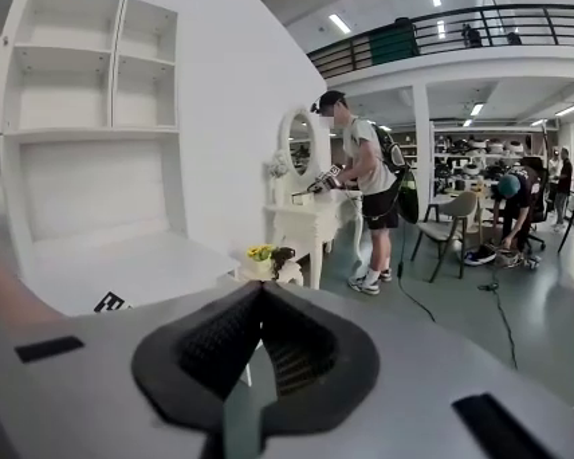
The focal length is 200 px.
<question>Which is nearest the camera out of the spot at (x=437, y=257) and the spot at (x=267, y=51)?</question>
<answer>The spot at (x=267, y=51)</answer>
<question>Which is nearest the camera out of the spot at (x=372, y=299) and the spot at (x=216, y=179)?</question>
<answer>The spot at (x=216, y=179)</answer>
<question>Which is nearest the camera out of the spot at (x=284, y=114) and the spot at (x=223, y=216)?</question>
<answer>The spot at (x=223, y=216)</answer>
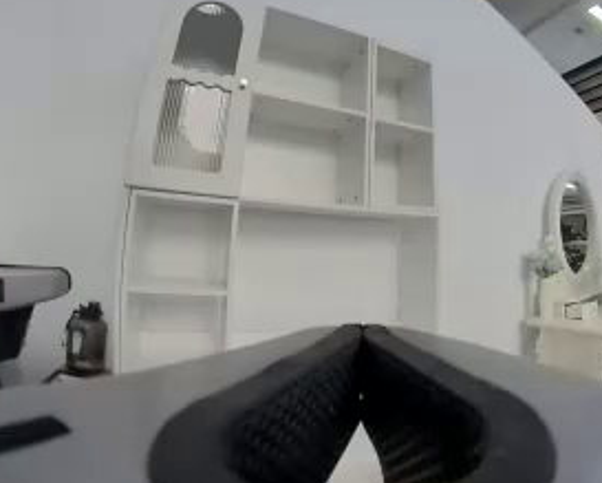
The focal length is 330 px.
<question>Which is nearest the camera out of the spot at (x=559, y=159) and the spot at (x=111, y=234)?</question>
<answer>The spot at (x=111, y=234)</answer>
<question>Which is nearest the camera out of the spot at (x=572, y=31) and the spot at (x=221, y=76)?</question>
<answer>The spot at (x=221, y=76)</answer>
<question>Which is nearest the camera out of the spot at (x=263, y=223) and the spot at (x=523, y=25)?</question>
<answer>The spot at (x=263, y=223)</answer>
